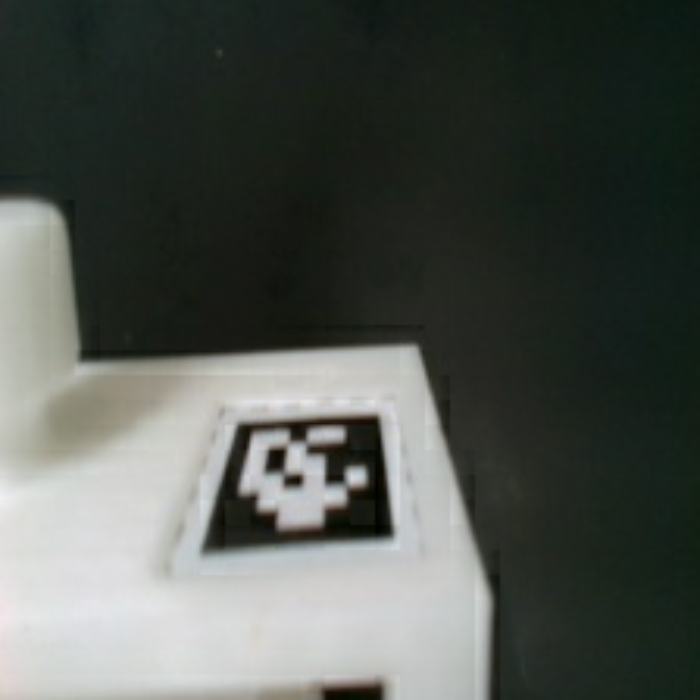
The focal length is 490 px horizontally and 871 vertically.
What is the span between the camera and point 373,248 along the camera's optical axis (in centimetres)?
12.9

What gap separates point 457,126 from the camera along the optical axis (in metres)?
0.12

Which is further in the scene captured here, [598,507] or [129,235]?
[598,507]

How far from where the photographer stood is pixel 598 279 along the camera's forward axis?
133 mm

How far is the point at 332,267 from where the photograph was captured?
0.423 feet

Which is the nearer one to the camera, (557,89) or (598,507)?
(557,89)

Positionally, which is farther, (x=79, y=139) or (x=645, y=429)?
(x=645, y=429)

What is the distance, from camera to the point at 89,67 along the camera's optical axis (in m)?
0.12

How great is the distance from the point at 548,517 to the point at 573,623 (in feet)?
0.08

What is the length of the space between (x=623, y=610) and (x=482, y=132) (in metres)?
0.10

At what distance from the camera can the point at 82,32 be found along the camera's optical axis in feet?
0.38

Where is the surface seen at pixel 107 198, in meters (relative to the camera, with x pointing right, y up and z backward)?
(-0.061, 0.020, -0.123)

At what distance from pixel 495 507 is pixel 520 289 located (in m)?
0.04

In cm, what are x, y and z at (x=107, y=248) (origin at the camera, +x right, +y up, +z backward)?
(-6.3, 1.4, -12.5)

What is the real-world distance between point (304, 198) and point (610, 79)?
78 mm

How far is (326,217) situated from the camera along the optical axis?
126mm

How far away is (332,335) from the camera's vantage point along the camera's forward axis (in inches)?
5.23

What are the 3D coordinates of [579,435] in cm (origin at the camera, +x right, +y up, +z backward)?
(6.4, -1.5, -14.2)

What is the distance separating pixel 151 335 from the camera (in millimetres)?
130

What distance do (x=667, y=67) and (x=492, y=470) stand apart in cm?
7.3

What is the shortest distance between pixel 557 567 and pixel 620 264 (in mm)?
54
